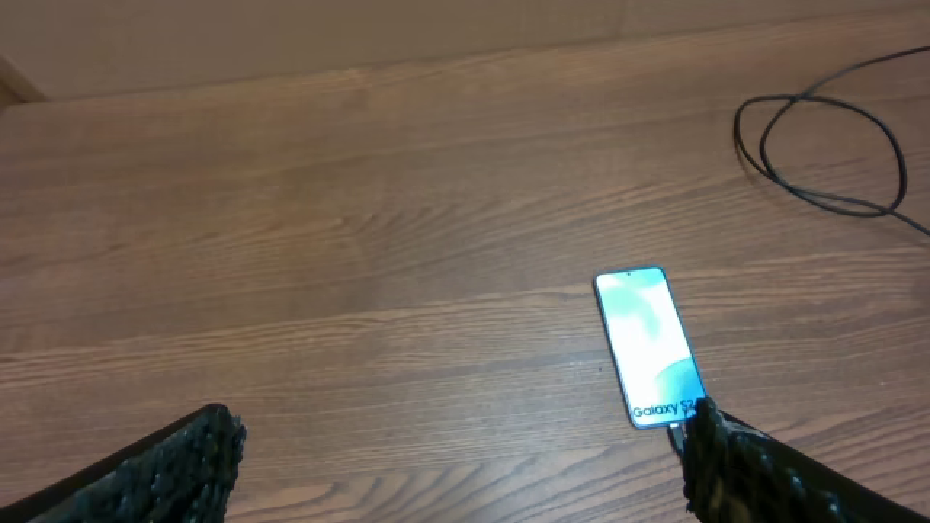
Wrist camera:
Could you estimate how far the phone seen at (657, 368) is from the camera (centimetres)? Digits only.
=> 45.7
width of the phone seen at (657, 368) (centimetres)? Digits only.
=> 7.6
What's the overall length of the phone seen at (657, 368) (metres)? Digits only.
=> 0.157
